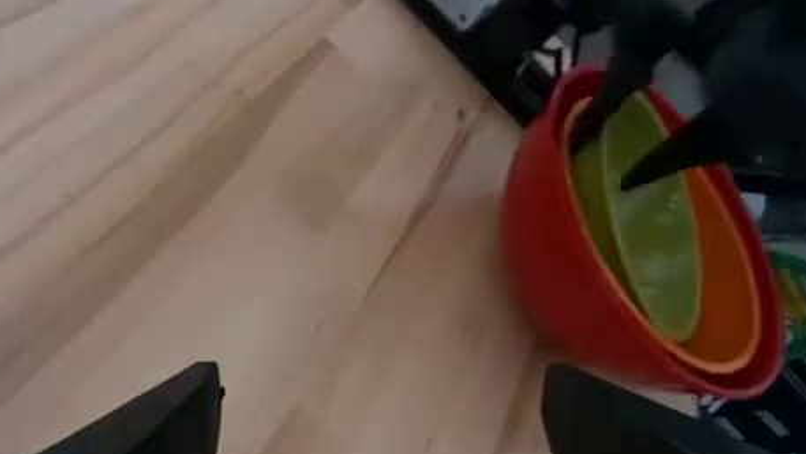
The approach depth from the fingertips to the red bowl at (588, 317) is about 23.9 centimeters.
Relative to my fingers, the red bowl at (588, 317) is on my right.
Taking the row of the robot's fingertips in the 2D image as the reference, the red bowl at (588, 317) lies above it.
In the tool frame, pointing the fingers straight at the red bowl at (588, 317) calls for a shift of 14.4 centimeters right and 8.1 centimeters down.
